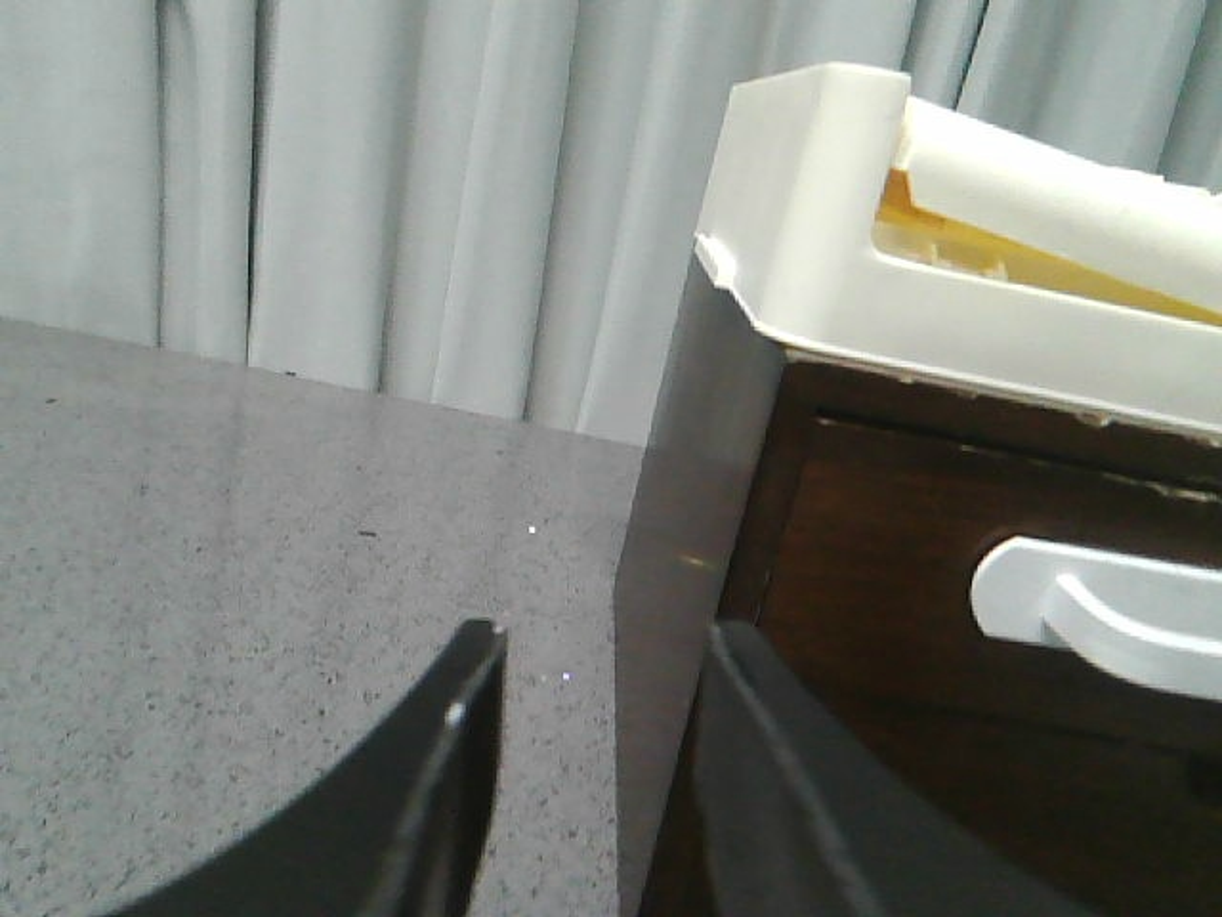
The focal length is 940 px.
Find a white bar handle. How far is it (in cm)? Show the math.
Position in the image: (1138, 616)
Opposite edges: (1092, 663), (1112, 552)
Apparent size = √((1112 − 1092)² + (663 − 552)²) = 113 px
Actual size ≈ 3.1 cm
Depth = focal length × actual size ÷ apparent size = 940 × 3.1 ÷ 113 = 25.8 cm
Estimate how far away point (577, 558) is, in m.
0.584
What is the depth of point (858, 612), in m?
0.271
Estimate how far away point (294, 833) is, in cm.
6.7
